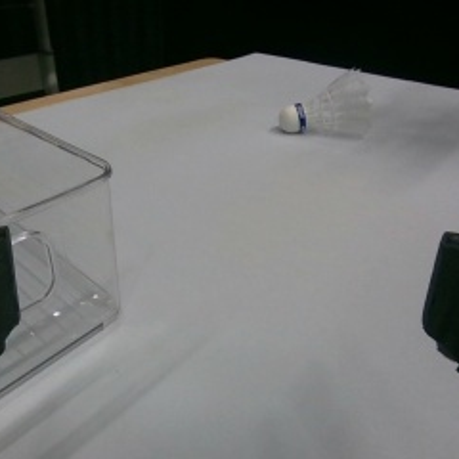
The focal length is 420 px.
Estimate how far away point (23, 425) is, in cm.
15.7
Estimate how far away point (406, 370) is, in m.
0.18
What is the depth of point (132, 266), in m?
0.23
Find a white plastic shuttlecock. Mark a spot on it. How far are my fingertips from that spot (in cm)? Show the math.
Where the fingertips would meet: at (217, 257), depth ~ 11.4 cm
White plastic shuttlecock: at (335, 113), depth ~ 40.1 cm
Ahead = object depth - fingertip depth = 40.1 - 11.4 = 28.7 cm
Right of the fingertips ~ 13.9 cm
Down from the fingertips ~ -12.0 cm
Distance = sqrt(ahead**2 + right**2 + down**2) = sqrt(28.7**2 + 13.9**2 + (-12.0)**2) = 34.1 cm
